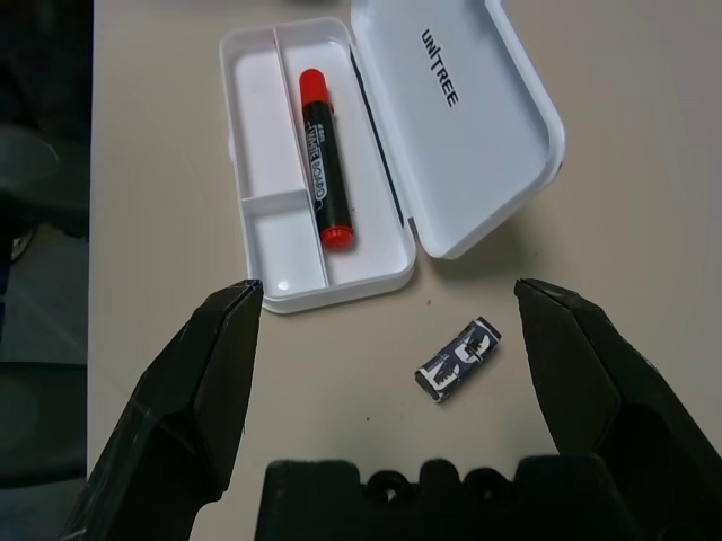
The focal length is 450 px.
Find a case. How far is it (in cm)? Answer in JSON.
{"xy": [437, 160], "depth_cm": 22.4}
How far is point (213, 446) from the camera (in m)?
0.08
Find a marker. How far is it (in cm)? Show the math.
Location: (327, 175)
Edge pixels: (309, 162), (338, 157)
Apparent span = sqrt((338 - 309)^2 + (162 - 157)^2) = 29 px
Physical span: about 1.6 cm
Distance = focal length * physical span / apparent span = 450 * 1.6 / 29 = 24.8 cm
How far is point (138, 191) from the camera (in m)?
0.25
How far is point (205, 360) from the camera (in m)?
0.08
